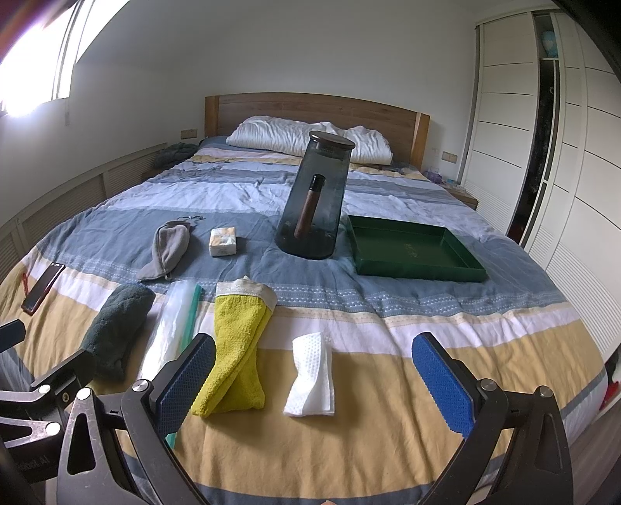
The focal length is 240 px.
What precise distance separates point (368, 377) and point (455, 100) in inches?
91.10

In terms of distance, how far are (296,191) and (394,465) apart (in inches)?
17.56

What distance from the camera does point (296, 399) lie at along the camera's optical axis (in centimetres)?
22.0

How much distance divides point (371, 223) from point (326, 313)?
1.131ft

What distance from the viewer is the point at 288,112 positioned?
1566 millimetres

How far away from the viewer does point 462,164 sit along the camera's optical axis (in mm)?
1781

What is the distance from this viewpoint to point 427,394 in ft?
0.797

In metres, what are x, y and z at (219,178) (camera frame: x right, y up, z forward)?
(-0.412, 0.388, 0.948)

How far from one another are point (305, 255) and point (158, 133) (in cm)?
203.0

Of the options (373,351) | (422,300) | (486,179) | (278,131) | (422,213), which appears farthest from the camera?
(486,179)

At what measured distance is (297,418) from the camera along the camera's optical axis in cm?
21.6

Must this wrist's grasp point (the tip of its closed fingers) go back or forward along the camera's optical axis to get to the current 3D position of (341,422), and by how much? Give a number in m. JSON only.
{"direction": "forward", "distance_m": 0.088}

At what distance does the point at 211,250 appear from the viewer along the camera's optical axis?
43.3 centimetres

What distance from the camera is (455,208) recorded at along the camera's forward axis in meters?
0.901

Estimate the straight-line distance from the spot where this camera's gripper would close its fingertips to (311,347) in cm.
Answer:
14.4

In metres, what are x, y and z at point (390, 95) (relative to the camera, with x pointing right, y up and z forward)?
(0.612, 1.380, 1.507)

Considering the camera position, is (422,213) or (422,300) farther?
(422,213)

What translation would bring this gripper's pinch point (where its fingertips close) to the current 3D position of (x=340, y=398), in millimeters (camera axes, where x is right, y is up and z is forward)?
(29, -109, 112)

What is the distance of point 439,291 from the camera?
0.413m

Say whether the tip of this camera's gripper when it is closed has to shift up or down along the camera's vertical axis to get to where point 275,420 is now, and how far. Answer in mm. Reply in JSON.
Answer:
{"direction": "down", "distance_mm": 121}

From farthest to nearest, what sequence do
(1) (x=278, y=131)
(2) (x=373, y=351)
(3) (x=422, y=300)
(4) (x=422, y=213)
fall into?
(1) (x=278, y=131), (4) (x=422, y=213), (3) (x=422, y=300), (2) (x=373, y=351)

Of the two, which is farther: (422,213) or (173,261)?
(422,213)

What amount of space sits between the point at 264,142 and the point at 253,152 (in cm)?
9.2

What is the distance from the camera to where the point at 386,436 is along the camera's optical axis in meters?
0.202

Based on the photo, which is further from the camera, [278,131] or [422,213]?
[278,131]

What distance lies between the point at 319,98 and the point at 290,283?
1.717 meters

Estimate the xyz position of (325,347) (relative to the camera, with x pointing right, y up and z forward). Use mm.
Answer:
(13, -90, 264)
